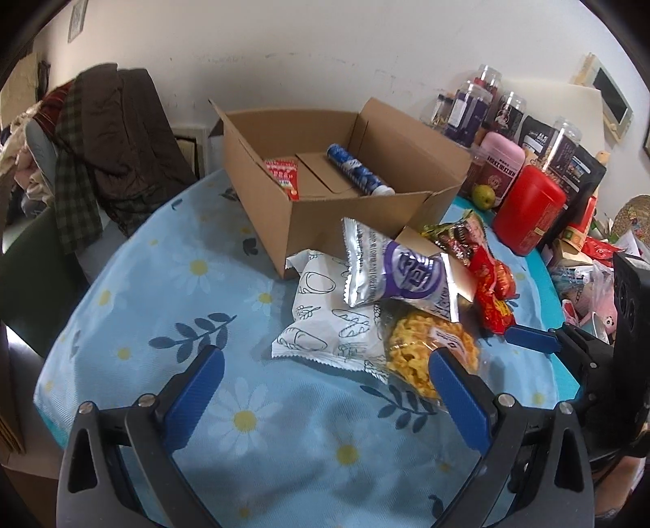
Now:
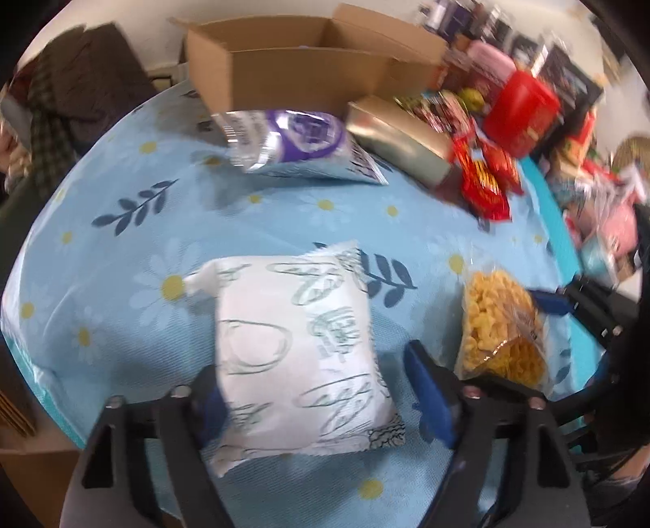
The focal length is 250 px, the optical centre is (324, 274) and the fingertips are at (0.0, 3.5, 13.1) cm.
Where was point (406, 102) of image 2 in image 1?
[434, 230]
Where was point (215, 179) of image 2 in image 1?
[273, 321]
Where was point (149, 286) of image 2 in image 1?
[222, 418]
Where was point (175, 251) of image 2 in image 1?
[243, 389]
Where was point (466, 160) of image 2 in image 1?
[482, 290]
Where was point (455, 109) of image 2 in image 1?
[475, 231]
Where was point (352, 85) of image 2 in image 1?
[392, 220]
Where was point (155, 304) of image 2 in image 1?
[231, 433]
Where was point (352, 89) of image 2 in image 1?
[391, 223]
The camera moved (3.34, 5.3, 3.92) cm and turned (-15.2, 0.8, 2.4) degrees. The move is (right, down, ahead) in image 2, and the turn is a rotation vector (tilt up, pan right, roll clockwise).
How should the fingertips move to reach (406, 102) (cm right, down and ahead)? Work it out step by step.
Same point in image 1: (434, 230)
Lens distortion: too large to triangulate
Depth ≈ 19.9 cm
Right of the camera ≈ 8.4 cm
Down from the camera ≈ -17.4 cm
From the fingertips = (right, down, depth) - fingertips = (8.4, -17.4, 19.9) - (0.0, 3.5, 13.1) = (8.4, -20.9, 6.8) cm
Between the fingers? no
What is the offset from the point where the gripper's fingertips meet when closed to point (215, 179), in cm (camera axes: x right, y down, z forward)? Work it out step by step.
Same point in image 1: (273, 321)
Lens distortion: too large to triangulate
Depth ≈ 15.4 cm
Right of the camera ≈ -7.6 cm
Down from the camera ≈ -6.7 cm
From the fingertips = (right, down, depth) - fingertips = (-7.6, -6.7, 15.4) - (0.0, 3.5, 13.1) = (-7.6, -10.2, 2.3) cm
Between the fingers? no
